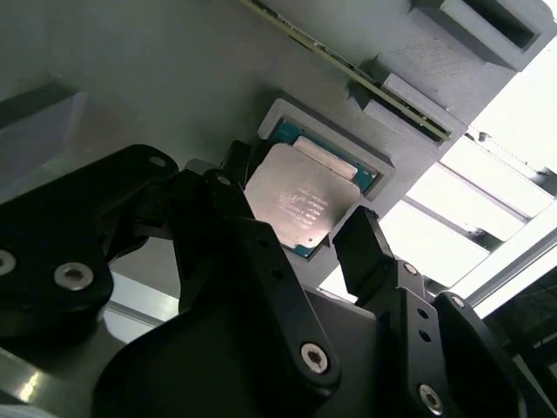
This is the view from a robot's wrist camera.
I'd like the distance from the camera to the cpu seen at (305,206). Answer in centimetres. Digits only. 14.9
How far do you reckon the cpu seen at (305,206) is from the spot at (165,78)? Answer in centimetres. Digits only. 7.7
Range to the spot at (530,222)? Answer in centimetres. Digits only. 17.4
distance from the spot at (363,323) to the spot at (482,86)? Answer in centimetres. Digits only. 10.6
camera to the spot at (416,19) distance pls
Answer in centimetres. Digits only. 12.2
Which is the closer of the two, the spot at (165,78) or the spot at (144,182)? spot at (144,182)
